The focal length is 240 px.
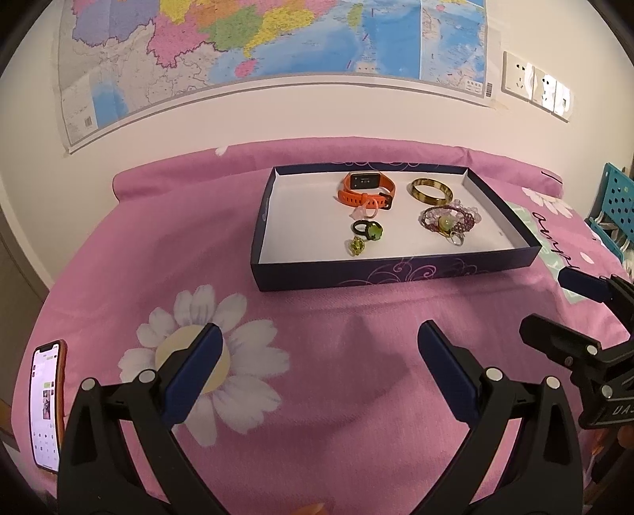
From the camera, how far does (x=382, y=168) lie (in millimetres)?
317

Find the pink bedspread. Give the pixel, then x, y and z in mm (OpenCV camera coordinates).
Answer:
[325,317], at (4, 46, 179)

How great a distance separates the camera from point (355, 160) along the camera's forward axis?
373 mm

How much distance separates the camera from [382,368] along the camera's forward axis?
146 mm

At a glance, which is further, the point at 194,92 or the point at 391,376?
the point at 194,92

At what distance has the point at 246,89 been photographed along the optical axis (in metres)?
0.309

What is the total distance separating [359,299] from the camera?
18.9 cm

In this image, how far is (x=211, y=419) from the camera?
11.7 centimetres

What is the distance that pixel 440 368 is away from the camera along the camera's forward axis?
8.4cm

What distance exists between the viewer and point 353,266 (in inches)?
7.08

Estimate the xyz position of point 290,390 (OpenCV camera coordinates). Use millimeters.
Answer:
(-18, 85, 137)

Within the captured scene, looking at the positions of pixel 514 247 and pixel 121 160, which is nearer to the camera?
pixel 514 247

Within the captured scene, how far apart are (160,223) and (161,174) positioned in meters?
0.165

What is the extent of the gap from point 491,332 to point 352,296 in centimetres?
12.4

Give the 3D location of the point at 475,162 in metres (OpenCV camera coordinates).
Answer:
(0.292, -0.174, 0.362)

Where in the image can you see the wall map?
(277, 44)

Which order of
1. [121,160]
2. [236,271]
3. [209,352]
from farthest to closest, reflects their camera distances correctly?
1. [121,160]
2. [236,271]
3. [209,352]

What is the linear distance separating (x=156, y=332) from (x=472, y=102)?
1.810ft

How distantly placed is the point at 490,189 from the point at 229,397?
14.81 inches

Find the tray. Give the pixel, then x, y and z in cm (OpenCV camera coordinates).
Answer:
(396,273), at (6.2, 1.4, 19.0)
